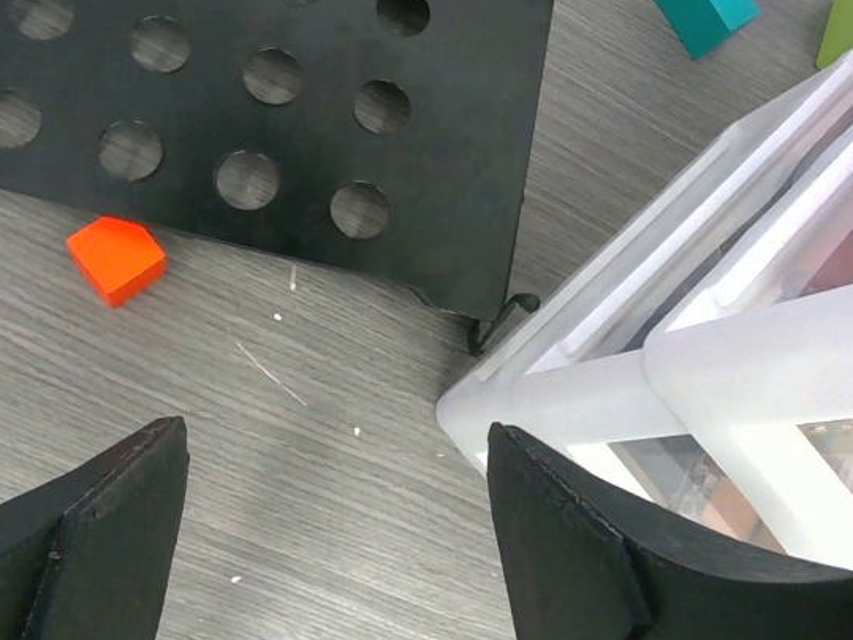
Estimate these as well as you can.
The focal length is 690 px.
Looking through the camera, the orange block is about 24.0 centimeters away.
The orange block measures 2.6 centimeters across.
